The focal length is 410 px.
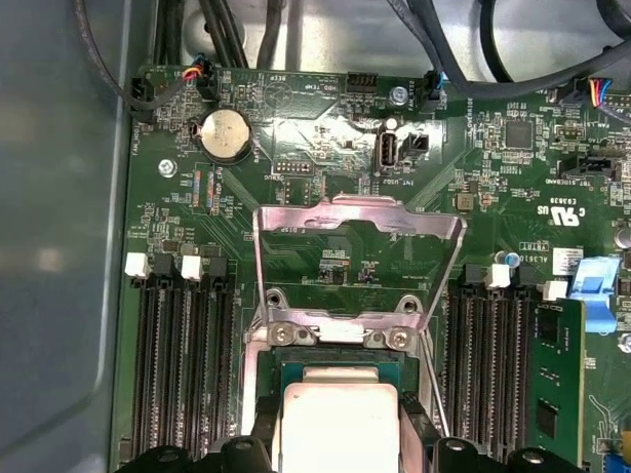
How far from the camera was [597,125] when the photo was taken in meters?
0.173

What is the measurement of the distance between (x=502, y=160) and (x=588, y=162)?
0.032 meters

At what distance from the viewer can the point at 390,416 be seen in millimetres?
147

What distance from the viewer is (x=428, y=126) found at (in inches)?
6.75

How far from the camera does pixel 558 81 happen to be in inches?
6.54

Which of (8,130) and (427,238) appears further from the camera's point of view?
(427,238)

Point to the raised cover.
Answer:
(349,211)

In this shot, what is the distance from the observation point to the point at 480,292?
16.1 cm

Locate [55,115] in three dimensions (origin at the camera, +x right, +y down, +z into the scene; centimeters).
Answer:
(-8.0, -3.7, 12.4)

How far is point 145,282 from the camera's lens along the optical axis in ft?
0.501

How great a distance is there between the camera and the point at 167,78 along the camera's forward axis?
0.170 meters

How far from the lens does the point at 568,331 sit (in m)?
0.140

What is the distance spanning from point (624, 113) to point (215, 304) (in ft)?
0.623

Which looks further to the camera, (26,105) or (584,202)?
(584,202)

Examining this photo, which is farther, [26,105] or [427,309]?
[427,309]

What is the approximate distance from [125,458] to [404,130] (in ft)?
0.571

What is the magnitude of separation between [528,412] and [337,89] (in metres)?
0.152

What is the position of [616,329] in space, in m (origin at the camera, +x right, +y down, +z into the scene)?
(0.125, 0.039, 0.167)

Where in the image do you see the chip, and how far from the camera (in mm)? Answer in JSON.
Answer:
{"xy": [339, 430], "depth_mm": 146}
